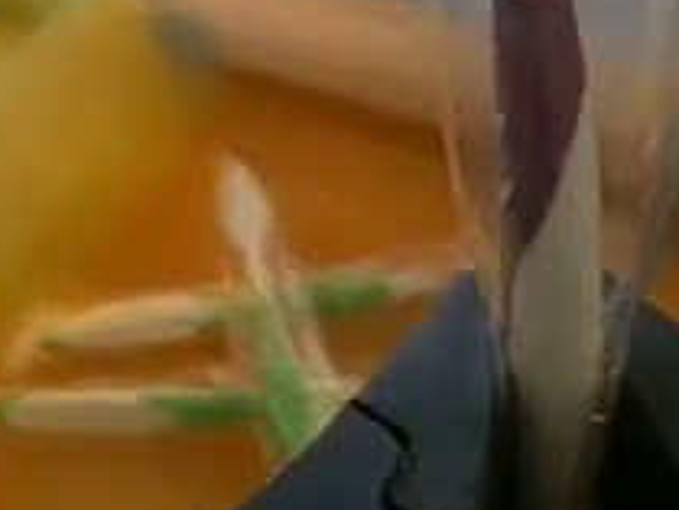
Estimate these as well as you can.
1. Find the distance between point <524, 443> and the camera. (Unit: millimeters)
Around 82 mm
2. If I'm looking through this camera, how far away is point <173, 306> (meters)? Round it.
Around 0.33 m
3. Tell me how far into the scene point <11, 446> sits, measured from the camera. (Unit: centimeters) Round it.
Around 33 cm
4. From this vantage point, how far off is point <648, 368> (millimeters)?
Around 80 mm
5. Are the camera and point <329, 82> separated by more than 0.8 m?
No
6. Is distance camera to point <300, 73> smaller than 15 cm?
No
